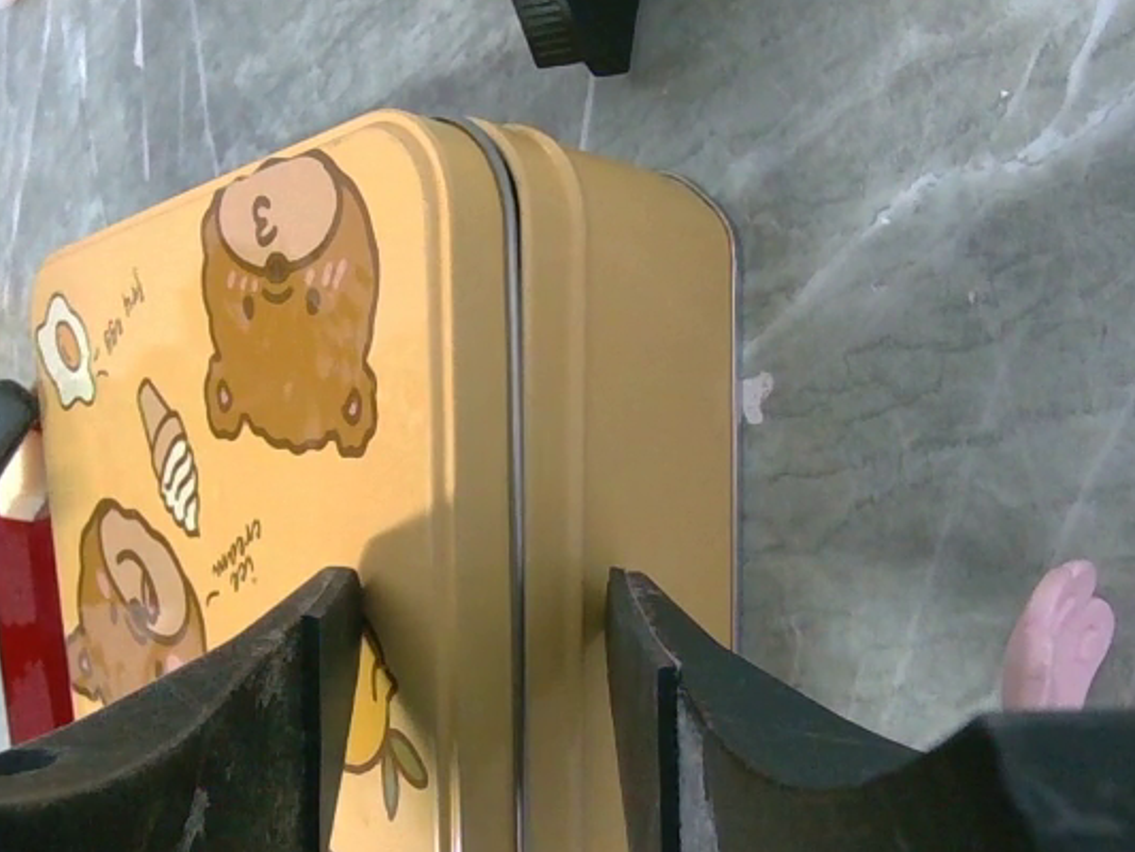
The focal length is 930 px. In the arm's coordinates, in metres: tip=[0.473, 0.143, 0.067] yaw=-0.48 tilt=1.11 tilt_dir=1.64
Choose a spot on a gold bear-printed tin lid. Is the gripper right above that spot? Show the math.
Gold bear-printed tin lid: pixel (269, 324)
Spot straight below the gripper: (485, 591)
Gap right in the image ≈ -0.038 m
Gap up in the image ≈ 0.045 m
Image right, in the arm's axes = (cos(yaw), sin(yaw)) = (cos(-0.48), sin(-0.48)) = (0.887, -0.462)
Image up, in the arm's axes = (-sin(yaw), cos(yaw)) = (0.462, 0.887)
Move = gap right × image right + gap up × image up = -0.038 × (0.887, -0.462) + 0.045 × (0.462, 0.887) = (-0.013, 0.057) m
Target = tip + move = (0.473, 0.143) + (-0.013, 0.057) = (0.460, 0.200) m
Distance to move = √((-0.013)² + 0.057²) = 0.058 m
Lined up (within 0.02 m)? 0.058 ≥ 0.02, so no
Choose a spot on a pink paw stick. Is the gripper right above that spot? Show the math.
Pink paw stick: pixel (1059, 640)
Spot straight below the gripper: (485, 591)
Gap right in the image ≈ 0.072 m
Gap up in the image ≈ -0.004 m
Image right, in the arm's axes = (cos(yaw), sin(yaw)) = (cos(-0.48), sin(-0.48)) = (0.887, -0.462)
Image up, in the arm's axes = (-sin(yaw), cos(yaw)) = (0.462, 0.887)
Move = gap right × image right + gap up × image up = 0.072 × (0.887, -0.462) + (-0.004) × (0.462, 0.887) = (0.062, -0.037) m
Target = tip + move = (0.473, 0.143) + (0.062, -0.037) = (0.535, 0.106) m
Distance to move = √(0.062² + (-0.037)²) = 0.072 m
Lined up (within 0.02 m)? 0.072 ≥ 0.02, so no
